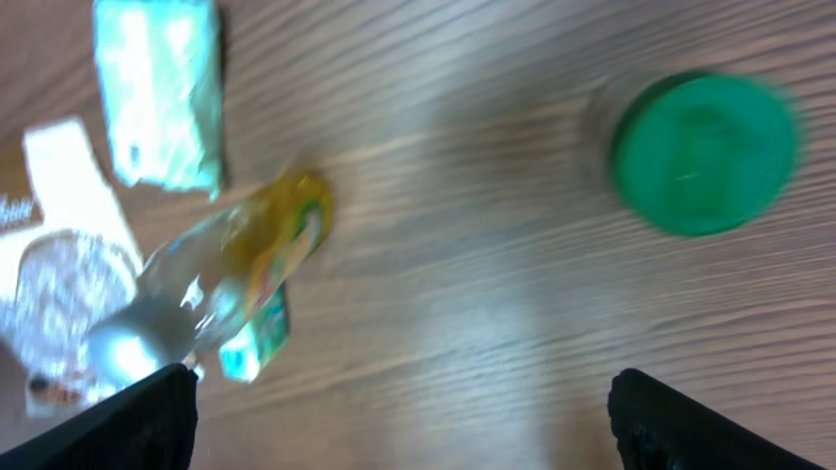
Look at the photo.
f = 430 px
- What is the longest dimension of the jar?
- 10.6 cm.
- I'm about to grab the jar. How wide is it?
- 6.5 cm.
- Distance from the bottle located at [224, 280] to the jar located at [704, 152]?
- 19.6 cm.
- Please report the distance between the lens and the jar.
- 16.1 cm.
